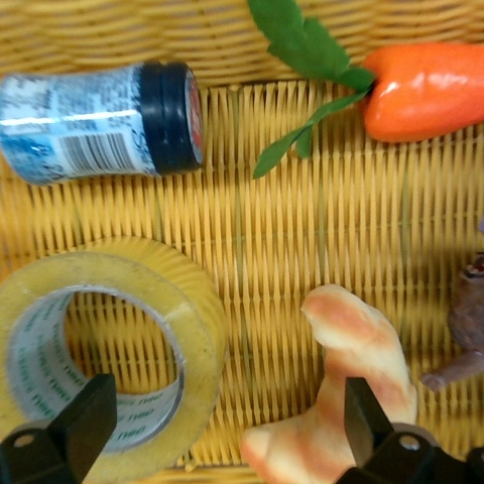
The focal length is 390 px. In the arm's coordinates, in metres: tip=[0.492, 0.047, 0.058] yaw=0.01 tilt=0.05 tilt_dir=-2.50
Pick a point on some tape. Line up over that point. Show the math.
Tape: at (192, 334)
Where the gripper would land: (242, 337)
Offset right in the picture ≈ -0.018 m
Offset up in the picture ≈ 0.021 m
Picture right, in the arm's axes = (cos(yaw), sin(yaw)) = (cos(0.01), sin(0.01)) = (1.000, 0.010)
Picture up, in the arm's axes = (-sin(yaw), cos(yaw)) = (-0.010, 1.000)
Move = offset right × picture right + offset up × picture up = -0.018 × (1.000, 0.010) + 0.021 × (-0.010, 1.000) = (-0.018, 0.021) m
Target = tip + move = (0.492, 0.047) + (-0.018, 0.021) = (0.474, 0.068) m
Distance to move = √((-0.018)² + 0.021²) = 0.028 m
Already lined up (within 0.02 m)? 0.028 ≥ 0.02, so no
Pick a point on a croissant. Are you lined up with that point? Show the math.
Croissant: at (363, 348)
Where the gripper would land: (242, 337)
Offset right in the picture ≈ 0.060 m
Offset up in the picture ≈ 0.005 m (as if seen from straight overhead; perspective puts the point's pixel below the landing spot)
Picture right, in the arm's axes = (cos(yaw), sin(yaw)) = (cos(0.01), sin(0.01)) = (1.000, 0.010)
Picture up, in the arm's axes = (-sin(yaw), cos(yaw)) = (-0.010, 1.000)
Move = offset right × picture right + offset up × picture up = 0.060 × (1.000, 0.010) + 0.005 × (-0.010, 1.000) = (0.060, 0.006) m
Target = tip + move = (0.492, 0.047) + (0.060, 0.006) = (0.552, 0.053) m
Distance to move = √(0.060² + 0.006²) = 0.060 m
Lined up (within 0.02 m)? 0.060 ≥ 0.02, so no
